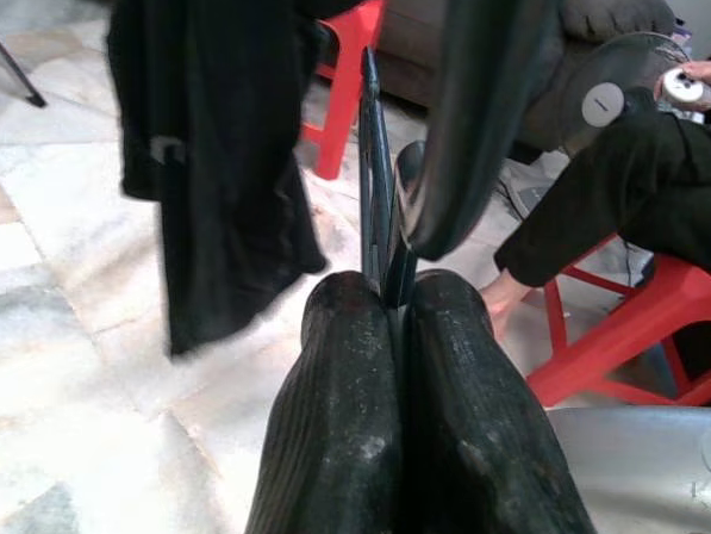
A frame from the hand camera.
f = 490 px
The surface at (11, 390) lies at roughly 75.8 centimeters from the camera.
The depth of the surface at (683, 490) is 27.3 centimeters.
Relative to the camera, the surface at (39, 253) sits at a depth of 90.9 centimeters.
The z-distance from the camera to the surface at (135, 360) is 84.6 centimeters.
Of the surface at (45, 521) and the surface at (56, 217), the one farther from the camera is the surface at (56, 217).
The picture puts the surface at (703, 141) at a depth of 81.0 centimeters.
